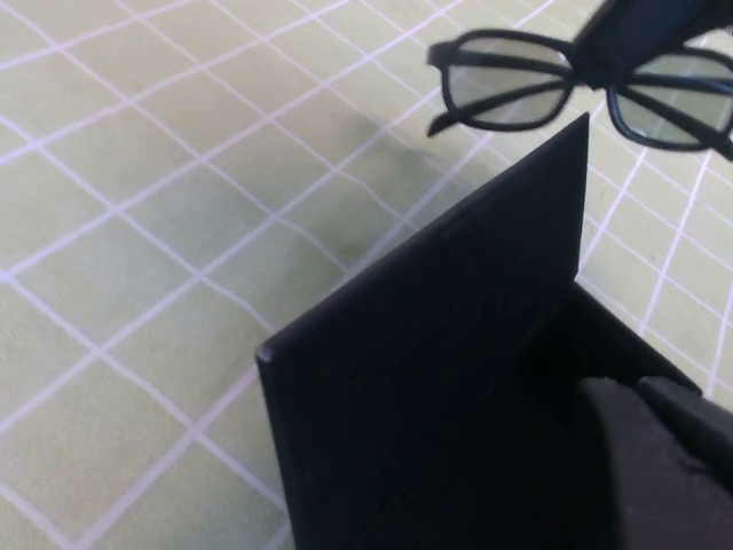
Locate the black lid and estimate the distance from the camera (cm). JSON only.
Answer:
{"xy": [434, 367], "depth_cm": 20.2}

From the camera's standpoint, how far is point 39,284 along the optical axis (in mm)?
225

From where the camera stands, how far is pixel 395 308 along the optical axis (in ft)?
0.57

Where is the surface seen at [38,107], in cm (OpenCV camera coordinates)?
(-12.5, -6.9, 27.0)

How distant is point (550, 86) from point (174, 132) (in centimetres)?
16.3

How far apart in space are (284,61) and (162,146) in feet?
0.32

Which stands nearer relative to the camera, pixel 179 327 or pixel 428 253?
pixel 428 253

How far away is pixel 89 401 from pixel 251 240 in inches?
3.56

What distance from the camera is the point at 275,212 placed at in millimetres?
284

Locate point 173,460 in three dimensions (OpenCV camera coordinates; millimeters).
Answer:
(-56, 52, 206)

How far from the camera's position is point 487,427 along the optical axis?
249 mm

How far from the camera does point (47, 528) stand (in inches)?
7.15

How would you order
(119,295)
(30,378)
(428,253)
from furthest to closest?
(119,295)
(30,378)
(428,253)

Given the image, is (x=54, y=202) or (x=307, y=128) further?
(x=307, y=128)

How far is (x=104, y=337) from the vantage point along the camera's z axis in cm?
22.1

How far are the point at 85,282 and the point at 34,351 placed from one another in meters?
0.03

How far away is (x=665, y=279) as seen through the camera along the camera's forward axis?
358 millimetres

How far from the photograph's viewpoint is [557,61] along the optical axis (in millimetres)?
303
